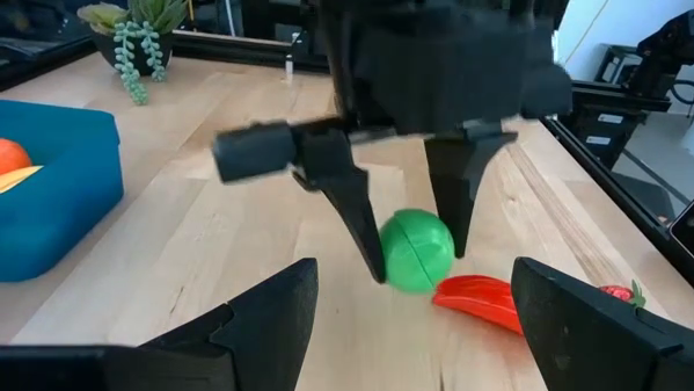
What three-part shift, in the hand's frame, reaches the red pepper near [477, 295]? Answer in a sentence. The displacement from the fingertips to the red pepper near [477, 295] in the end-effector frame is 2.2 inches to the right, 3.1 inches down and 4.5 inches forward.
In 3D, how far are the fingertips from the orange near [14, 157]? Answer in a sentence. From the end effector fingertips to the orange near [14, 157] it is 13.1 inches.
